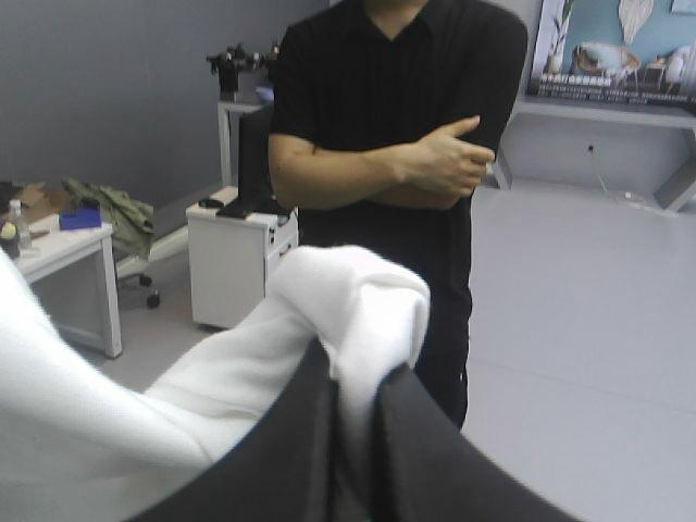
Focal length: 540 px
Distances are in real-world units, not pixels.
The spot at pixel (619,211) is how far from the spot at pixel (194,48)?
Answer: 3.43 metres
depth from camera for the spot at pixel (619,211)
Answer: 4.25 metres
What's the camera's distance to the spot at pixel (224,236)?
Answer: 2.45 metres
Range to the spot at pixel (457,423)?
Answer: 1.17 metres
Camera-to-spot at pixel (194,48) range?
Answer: 3.80 metres
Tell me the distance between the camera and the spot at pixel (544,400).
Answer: 2.14 metres
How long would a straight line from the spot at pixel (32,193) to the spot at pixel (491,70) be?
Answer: 2.35 metres
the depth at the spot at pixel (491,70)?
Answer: 0.95 metres
